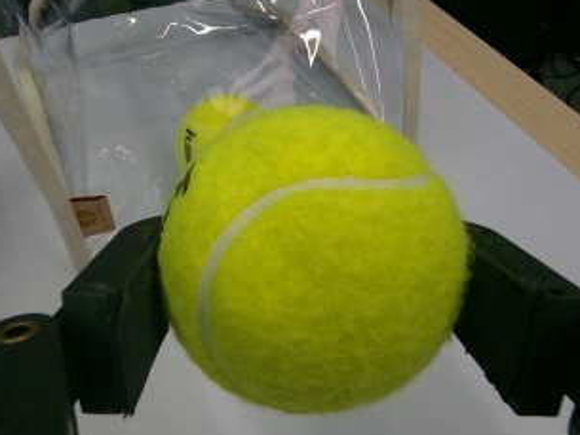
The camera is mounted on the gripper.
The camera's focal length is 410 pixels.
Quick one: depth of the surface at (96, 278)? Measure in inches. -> 2.7in.
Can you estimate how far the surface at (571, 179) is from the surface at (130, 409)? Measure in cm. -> My estimate is 36.2cm.
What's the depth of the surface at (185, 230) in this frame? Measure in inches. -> About 2.9in from the camera.
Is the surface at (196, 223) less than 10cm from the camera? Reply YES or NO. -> YES
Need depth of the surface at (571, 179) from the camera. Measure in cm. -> Its depth is about 32.9cm.
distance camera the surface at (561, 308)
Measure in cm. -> Roughly 6.9cm from the viewpoint.
